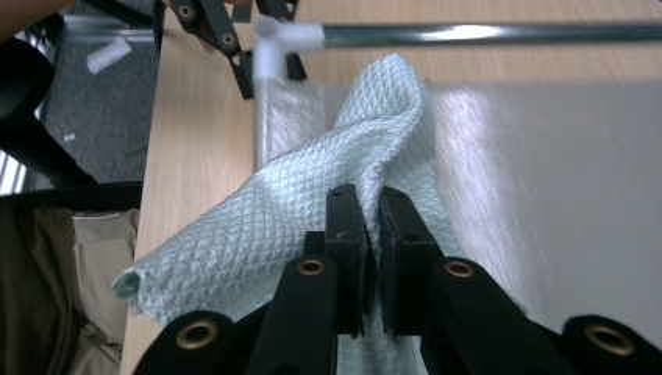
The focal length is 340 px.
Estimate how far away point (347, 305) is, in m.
0.08
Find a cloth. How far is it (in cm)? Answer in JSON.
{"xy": [213, 269], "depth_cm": 8.7}
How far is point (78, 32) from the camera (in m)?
1.09
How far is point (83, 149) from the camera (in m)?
0.99
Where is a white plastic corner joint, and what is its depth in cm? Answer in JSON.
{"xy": [283, 38], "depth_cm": 17.2}
